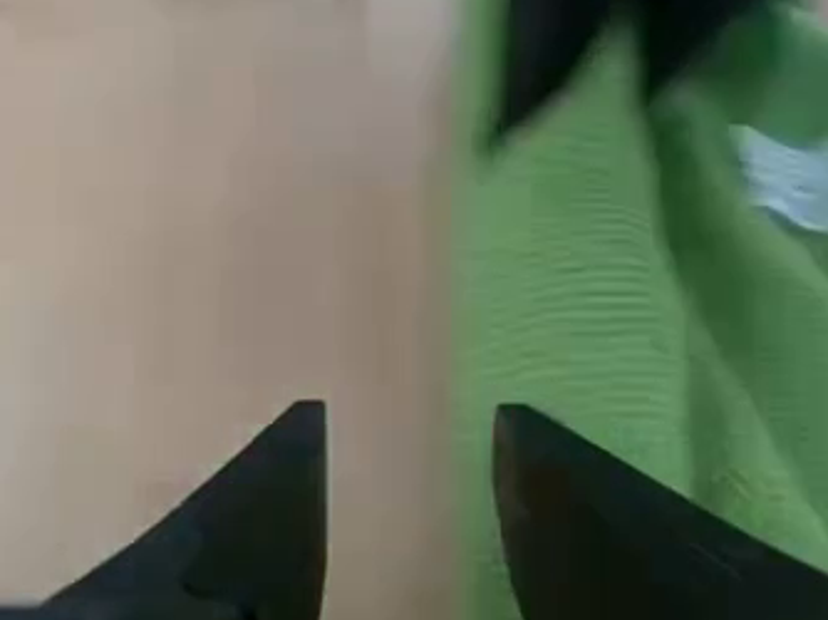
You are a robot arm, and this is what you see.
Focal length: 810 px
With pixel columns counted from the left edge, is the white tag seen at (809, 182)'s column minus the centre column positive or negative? positive
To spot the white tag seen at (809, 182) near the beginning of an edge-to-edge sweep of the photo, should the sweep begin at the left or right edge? right
